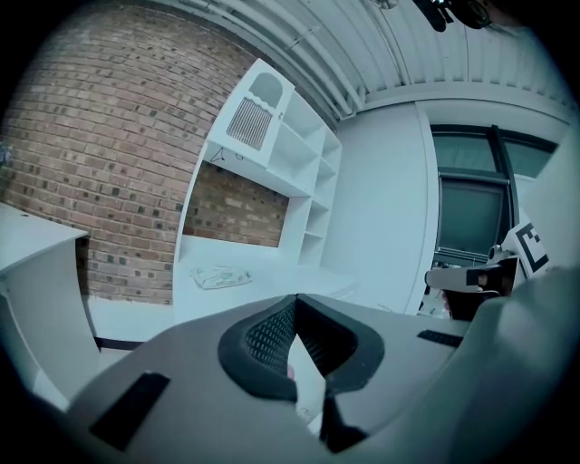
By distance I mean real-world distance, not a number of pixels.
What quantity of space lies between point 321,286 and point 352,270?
678 millimetres

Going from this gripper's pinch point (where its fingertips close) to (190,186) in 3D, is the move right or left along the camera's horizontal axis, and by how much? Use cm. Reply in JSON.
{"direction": "left", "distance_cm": 38.5}

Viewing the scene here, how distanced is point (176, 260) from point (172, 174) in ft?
1.58

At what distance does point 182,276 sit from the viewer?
0.35 meters

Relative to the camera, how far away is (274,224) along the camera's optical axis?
3.583ft

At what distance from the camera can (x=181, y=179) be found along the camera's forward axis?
0.61 metres

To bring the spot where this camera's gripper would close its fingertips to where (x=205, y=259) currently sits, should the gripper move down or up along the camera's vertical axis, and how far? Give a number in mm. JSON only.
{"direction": "down", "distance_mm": 84}

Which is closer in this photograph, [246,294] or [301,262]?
[246,294]

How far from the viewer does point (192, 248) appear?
0.64m

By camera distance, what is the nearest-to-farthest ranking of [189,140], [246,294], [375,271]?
[246,294]
[189,140]
[375,271]

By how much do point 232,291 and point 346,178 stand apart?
144.7cm

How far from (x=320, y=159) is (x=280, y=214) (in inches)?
20.92

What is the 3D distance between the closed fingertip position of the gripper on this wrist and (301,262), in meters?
1.06

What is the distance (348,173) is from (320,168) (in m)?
0.46

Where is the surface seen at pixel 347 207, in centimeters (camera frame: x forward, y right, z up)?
(129.3, 55.7, 22.2)

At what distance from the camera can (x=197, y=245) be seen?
25.90 inches

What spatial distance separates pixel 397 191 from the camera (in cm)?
99.6

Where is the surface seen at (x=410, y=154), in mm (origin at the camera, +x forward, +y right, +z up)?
(933, 1099, 704)

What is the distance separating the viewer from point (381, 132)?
3.731 feet

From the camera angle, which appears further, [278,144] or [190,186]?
[278,144]

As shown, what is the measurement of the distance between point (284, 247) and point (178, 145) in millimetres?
934

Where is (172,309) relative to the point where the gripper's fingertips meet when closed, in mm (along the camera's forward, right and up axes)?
(103, -261, -116)

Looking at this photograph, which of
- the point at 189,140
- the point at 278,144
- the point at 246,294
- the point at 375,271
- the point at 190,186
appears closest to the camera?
the point at 246,294

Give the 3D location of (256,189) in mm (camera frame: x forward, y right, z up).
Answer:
(933, -251, 287)

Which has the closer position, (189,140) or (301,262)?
(189,140)

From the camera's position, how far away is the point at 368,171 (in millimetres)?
1198

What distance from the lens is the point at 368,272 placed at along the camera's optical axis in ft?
3.46
